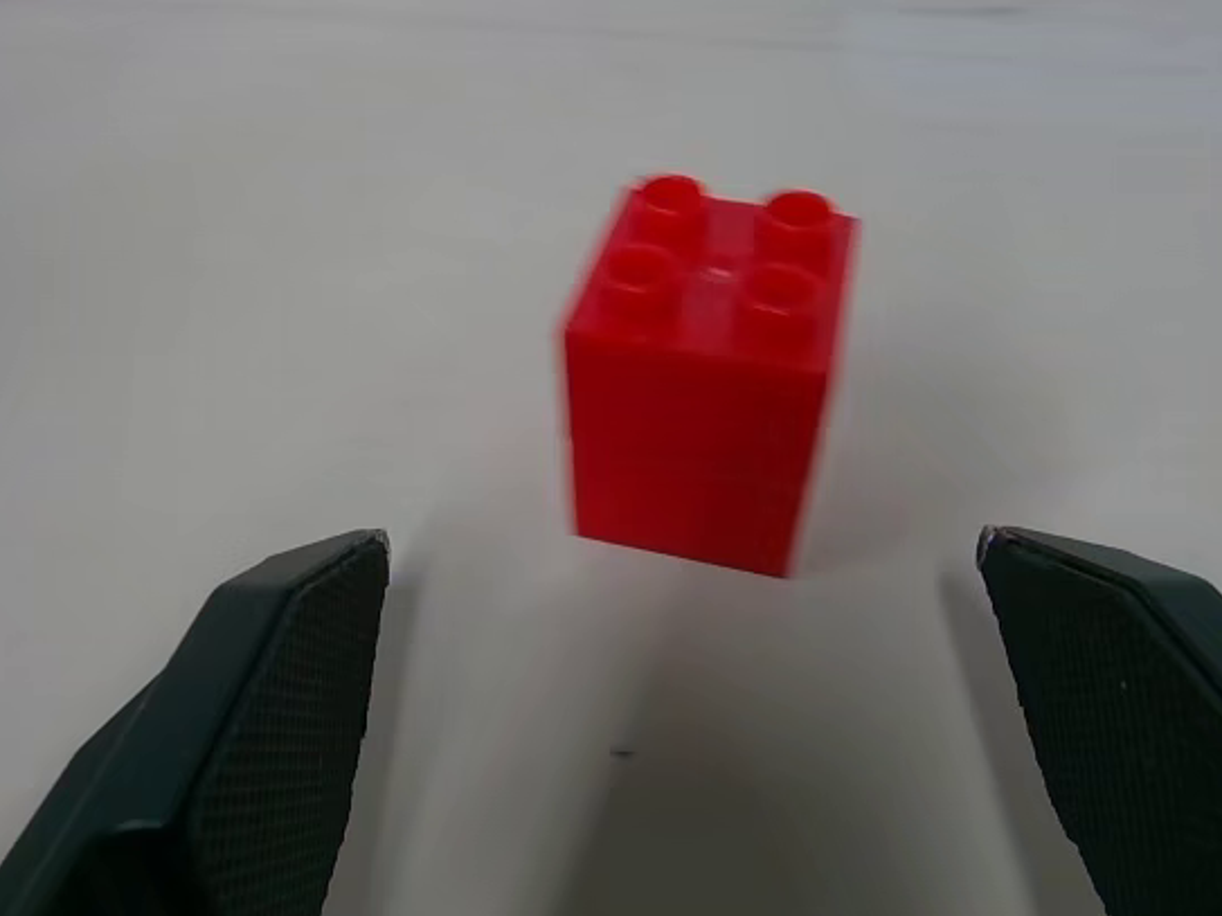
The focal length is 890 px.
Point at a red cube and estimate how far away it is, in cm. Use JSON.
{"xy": [703, 327], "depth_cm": 9.4}
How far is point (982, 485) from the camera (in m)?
0.120
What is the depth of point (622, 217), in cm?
10.5
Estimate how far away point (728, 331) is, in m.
0.093
